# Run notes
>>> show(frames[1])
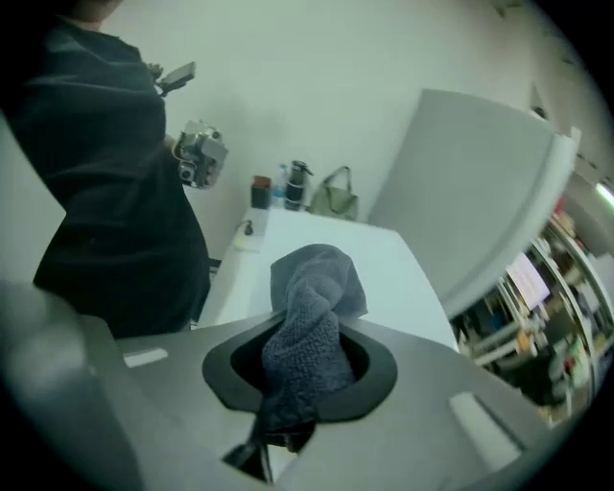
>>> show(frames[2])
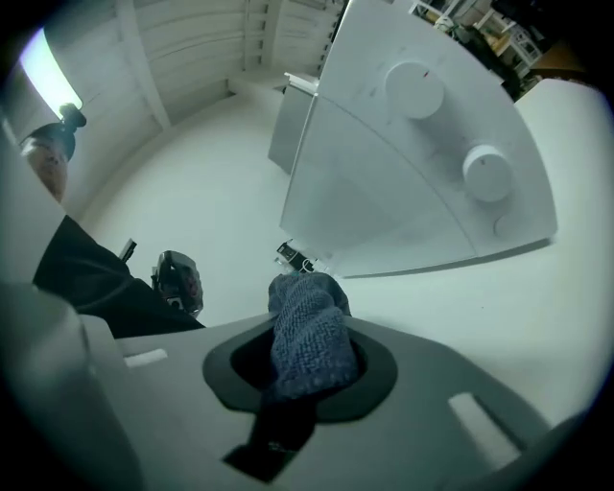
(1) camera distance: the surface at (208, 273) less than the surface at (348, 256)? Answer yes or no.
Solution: no
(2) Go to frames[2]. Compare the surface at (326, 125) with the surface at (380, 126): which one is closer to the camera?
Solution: the surface at (380, 126)
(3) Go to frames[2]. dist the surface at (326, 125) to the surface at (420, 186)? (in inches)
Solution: 4.2 in
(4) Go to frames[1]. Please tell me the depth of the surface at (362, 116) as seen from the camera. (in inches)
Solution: 20.0 in
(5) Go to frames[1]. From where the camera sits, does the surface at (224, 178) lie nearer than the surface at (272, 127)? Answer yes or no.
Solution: no
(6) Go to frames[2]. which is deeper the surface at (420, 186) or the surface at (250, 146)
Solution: the surface at (250, 146)
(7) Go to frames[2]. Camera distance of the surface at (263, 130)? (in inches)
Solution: 44.1 in
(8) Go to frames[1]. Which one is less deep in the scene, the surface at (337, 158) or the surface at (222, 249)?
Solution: the surface at (337, 158)
